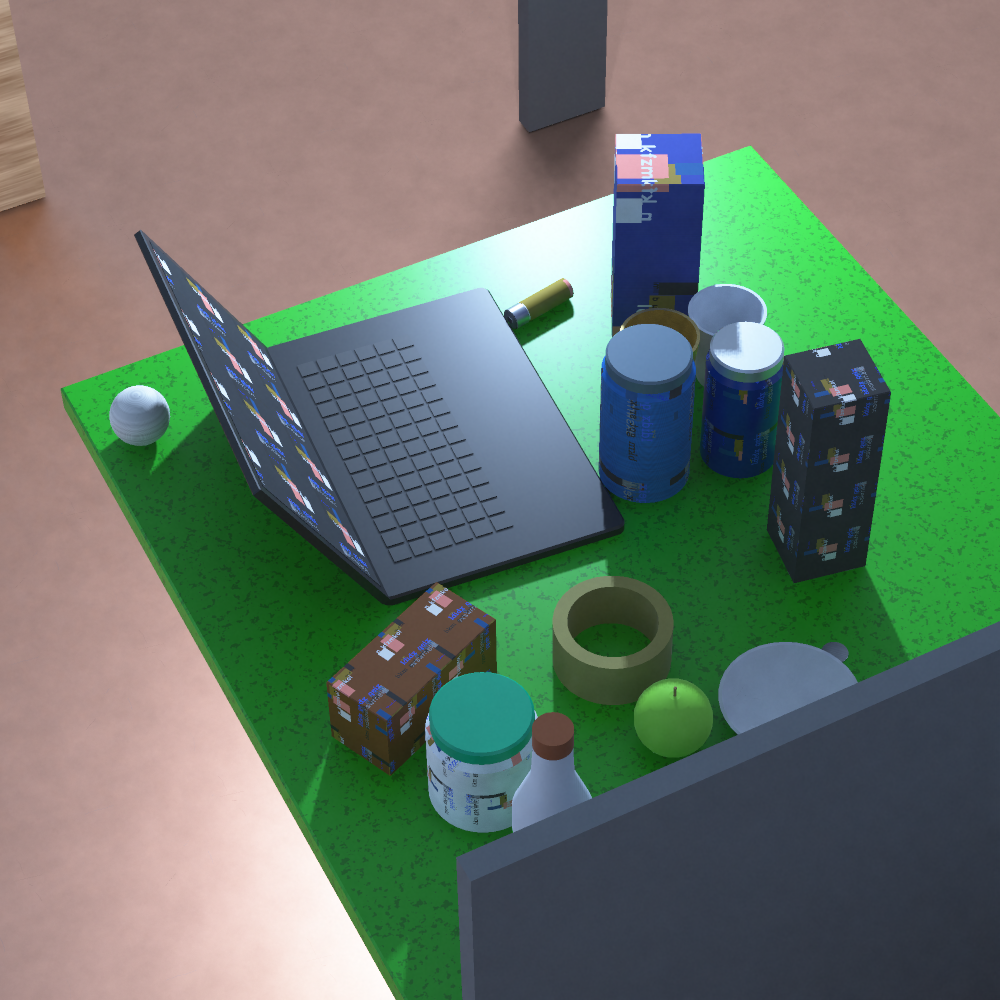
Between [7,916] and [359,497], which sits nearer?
[359,497]

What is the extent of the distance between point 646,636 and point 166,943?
3.084 feet

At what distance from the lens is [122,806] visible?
2.93m

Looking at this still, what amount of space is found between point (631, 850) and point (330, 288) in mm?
2048

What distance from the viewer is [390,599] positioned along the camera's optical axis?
2.13m

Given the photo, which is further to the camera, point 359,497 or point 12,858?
point 12,858

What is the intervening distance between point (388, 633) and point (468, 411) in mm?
324

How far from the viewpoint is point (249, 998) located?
9.044ft

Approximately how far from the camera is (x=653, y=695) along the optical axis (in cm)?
199.7

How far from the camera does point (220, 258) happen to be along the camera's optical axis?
3.58m

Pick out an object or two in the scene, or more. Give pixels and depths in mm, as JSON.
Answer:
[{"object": "battery", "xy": [539, 303], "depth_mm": 2363}, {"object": "box", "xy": [656, 223], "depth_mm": 2234}]

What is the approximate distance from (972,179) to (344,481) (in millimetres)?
1748

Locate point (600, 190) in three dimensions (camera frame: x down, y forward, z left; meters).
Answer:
(-0.458, 3.675, -0.149)

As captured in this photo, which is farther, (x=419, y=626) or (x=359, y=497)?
(x=359, y=497)

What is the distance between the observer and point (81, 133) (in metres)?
3.78

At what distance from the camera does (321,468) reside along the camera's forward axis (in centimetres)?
221.2

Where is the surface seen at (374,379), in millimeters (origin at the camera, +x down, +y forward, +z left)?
(-112, 2305, 116)

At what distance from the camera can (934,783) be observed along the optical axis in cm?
172.0
